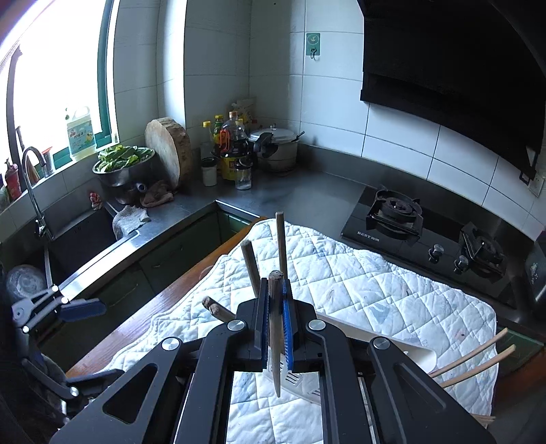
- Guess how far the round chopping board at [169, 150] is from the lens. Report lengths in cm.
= 65.4
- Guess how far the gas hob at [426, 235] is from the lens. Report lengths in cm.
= 59.6
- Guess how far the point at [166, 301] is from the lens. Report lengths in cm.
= 37.4
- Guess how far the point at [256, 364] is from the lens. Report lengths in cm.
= 6.8
